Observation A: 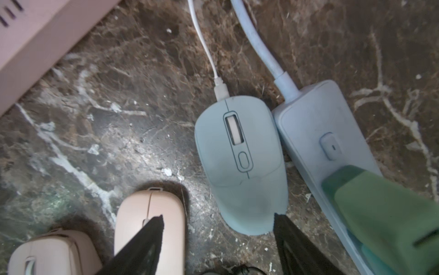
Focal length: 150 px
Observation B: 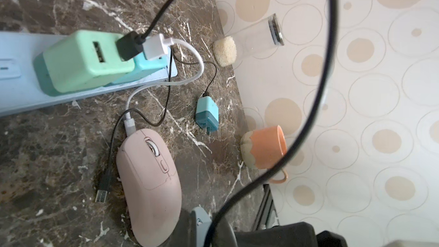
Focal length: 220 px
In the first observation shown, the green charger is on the right.
